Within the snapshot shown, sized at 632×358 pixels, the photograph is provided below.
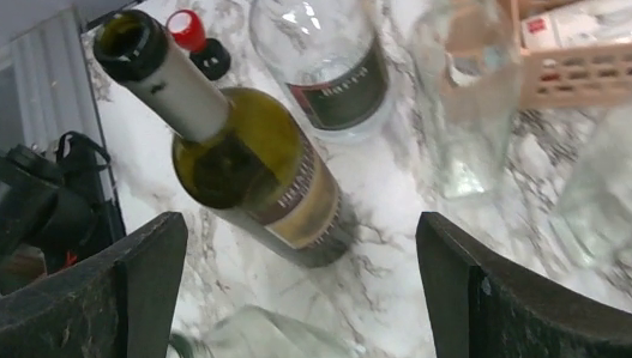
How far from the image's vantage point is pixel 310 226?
1.133 ft

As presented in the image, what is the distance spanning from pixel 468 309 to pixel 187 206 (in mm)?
431

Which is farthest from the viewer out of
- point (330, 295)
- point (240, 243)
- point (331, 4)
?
point (240, 243)

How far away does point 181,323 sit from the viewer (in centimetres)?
46.5

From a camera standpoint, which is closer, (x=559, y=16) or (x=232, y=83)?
(x=559, y=16)

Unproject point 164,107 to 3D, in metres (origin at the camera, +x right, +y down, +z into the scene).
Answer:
(-0.065, -0.031, 0.224)

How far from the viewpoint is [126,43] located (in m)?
0.198

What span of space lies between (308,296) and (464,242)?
0.338 meters

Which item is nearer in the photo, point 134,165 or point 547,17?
point 547,17

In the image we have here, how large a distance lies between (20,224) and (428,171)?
33.6 cm

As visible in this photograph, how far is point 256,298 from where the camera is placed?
0.453m

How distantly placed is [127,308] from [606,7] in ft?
1.413

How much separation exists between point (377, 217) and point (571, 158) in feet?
0.547

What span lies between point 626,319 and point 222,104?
204 millimetres

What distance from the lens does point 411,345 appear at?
1.336 ft

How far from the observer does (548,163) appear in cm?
42.6

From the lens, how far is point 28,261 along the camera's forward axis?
1.685ft

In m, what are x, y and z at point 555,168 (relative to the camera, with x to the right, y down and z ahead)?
(0.197, -0.009, 0.423)

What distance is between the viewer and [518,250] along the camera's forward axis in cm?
41.0

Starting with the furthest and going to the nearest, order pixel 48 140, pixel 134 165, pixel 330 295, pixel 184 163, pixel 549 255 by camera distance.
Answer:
pixel 48 140
pixel 134 165
pixel 330 295
pixel 549 255
pixel 184 163

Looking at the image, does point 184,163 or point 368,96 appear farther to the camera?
point 368,96

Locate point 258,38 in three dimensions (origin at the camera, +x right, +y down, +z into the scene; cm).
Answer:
(-4.1, -10.1, 37.0)

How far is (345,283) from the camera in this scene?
0.437m
